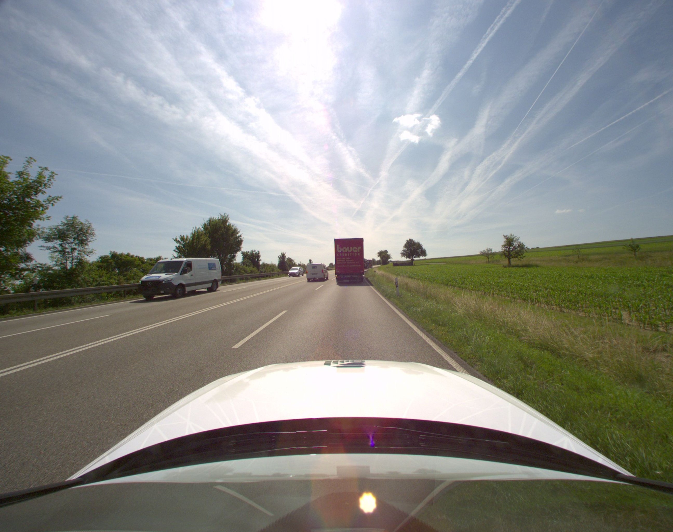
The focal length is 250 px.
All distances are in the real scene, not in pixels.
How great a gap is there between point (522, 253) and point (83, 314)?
59.2m

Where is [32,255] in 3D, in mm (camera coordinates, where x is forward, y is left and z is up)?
(12516, 15366, 462)

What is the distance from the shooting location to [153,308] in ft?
33.7

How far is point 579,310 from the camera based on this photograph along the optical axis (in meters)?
11.2

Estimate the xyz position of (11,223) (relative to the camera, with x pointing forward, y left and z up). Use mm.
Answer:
(11280, 14770, 1797)

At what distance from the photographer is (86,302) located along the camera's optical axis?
14.1 m

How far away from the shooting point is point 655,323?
7.85m

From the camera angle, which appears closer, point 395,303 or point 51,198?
point 395,303

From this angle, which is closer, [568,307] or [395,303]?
[395,303]

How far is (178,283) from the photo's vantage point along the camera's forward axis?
14.6 metres

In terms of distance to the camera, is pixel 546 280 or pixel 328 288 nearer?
pixel 328 288

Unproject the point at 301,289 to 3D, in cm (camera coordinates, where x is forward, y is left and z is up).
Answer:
(1714, 271, -168)

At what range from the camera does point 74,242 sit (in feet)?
46.9

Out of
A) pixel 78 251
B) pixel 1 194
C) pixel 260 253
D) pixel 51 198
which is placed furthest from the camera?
pixel 260 253

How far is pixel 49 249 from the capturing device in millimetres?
13513

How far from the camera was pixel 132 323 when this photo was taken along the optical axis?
7429 millimetres

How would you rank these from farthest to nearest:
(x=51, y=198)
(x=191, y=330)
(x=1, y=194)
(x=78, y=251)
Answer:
(x=78, y=251) > (x=51, y=198) > (x=1, y=194) > (x=191, y=330)

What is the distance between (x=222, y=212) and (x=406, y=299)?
27480mm

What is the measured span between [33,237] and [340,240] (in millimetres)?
17483

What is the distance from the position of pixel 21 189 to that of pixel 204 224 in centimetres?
2007

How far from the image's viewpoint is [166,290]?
14428mm

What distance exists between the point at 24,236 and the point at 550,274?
132 ft

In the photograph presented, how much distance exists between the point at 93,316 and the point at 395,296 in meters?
11.8
